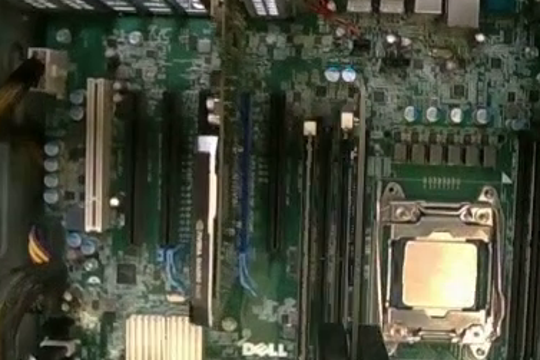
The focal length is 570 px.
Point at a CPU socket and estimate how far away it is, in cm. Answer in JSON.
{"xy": [440, 256], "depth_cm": 32.4}
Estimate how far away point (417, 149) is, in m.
0.321
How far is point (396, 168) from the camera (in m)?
0.328
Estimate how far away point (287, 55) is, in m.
0.326
